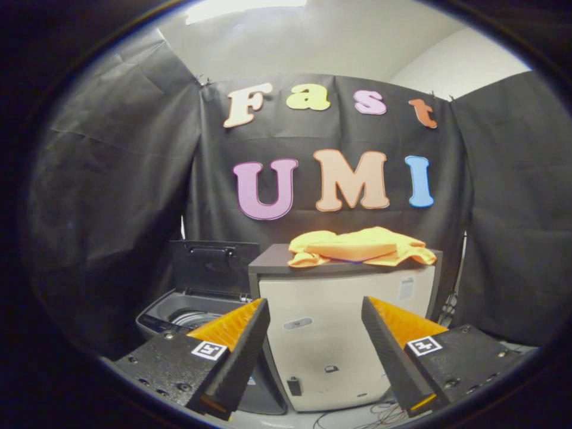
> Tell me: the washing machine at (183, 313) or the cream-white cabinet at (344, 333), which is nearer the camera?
the cream-white cabinet
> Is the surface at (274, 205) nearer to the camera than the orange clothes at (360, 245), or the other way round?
the orange clothes at (360, 245)
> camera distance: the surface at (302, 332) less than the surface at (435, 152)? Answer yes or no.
yes
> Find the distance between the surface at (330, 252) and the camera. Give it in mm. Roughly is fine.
roughly 316 mm
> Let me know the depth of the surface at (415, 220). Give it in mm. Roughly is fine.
roughly 778 mm
